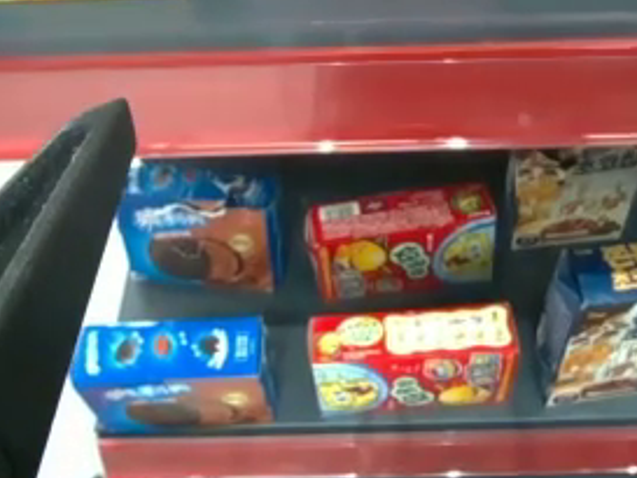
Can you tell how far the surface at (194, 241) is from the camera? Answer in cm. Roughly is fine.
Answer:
59 cm
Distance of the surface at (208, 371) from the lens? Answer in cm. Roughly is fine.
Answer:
50 cm
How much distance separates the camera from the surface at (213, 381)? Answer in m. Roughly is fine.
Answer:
0.50 m
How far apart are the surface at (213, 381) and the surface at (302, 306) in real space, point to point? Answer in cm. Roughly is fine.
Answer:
12 cm
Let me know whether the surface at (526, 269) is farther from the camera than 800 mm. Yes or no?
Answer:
no
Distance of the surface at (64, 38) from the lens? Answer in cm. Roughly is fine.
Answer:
26 cm
